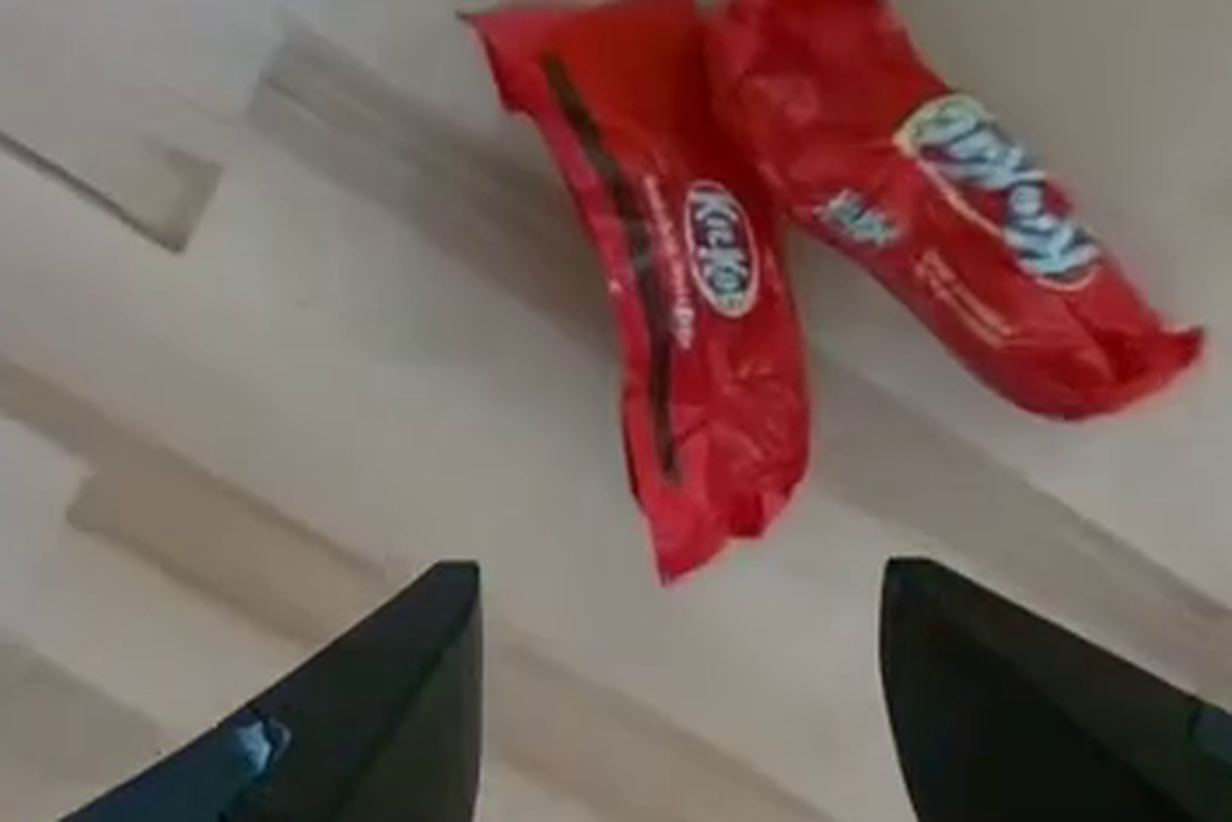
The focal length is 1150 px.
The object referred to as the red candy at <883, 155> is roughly 7.5 centimeters long.
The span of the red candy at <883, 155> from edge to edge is 2.5 centimeters.
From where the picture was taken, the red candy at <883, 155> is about 14.9 centimeters away.
